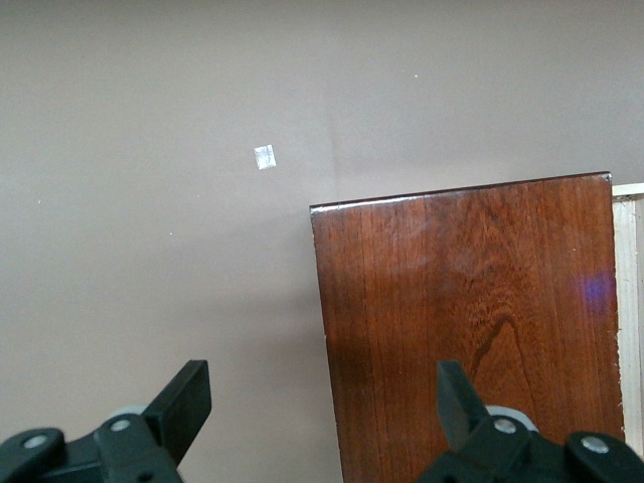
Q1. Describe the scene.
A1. A glossy reddish-brown wooden panel stands out against a plain greyish surface, with a whitish edge visible at the far right. A small pale square sits on the grey surface, and two black gripper fingers reach in from the bottom.

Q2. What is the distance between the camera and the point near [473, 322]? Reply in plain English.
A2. From the viewpoint of this photo, the point near [473, 322] is 338 mm away.

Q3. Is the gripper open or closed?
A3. It is open.

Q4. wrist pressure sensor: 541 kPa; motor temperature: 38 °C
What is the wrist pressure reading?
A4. The wrist pressure sensor reads 541 kPa.

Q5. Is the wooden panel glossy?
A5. Yes, the wooden panel has a shiny finish.

